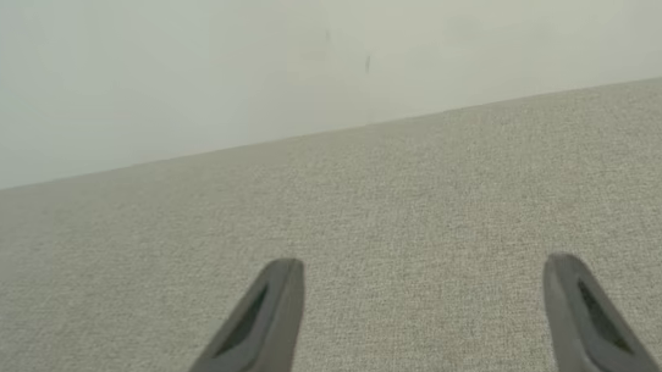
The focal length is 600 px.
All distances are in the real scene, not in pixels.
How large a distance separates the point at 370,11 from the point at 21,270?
40.2cm

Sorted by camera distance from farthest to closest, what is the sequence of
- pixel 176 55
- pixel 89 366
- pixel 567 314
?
pixel 176 55 > pixel 89 366 > pixel 567 314

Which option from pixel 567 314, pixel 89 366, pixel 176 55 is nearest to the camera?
pixel 567 314

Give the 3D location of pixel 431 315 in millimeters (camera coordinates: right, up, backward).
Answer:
(43, -56, -255)

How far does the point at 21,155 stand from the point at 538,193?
2.296 feet

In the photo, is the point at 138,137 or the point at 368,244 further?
the point at 138,137

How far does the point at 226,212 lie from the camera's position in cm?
39.9

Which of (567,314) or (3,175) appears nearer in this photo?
(567,314)

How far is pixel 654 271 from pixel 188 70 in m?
0.582

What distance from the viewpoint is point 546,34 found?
1.987 ft

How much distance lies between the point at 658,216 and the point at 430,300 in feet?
0.385

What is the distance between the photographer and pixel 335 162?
428 mm

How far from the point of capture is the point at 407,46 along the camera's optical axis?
25.43 inches

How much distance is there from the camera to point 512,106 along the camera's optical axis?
0.448 metres

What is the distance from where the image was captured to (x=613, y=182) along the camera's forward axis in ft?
0.986

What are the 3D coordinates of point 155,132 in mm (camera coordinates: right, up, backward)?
(-199, 60, -760)

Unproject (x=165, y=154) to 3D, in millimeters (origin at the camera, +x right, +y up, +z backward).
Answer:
(-192, 35, -769)

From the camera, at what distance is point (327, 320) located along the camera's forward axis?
0.275 metres

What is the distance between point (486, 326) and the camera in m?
0.239

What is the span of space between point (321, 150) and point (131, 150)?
39.0cm

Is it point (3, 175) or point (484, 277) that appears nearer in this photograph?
point (484, 277)

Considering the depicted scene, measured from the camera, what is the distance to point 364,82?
67.4 centimetres

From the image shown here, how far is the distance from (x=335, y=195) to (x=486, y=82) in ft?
1.097
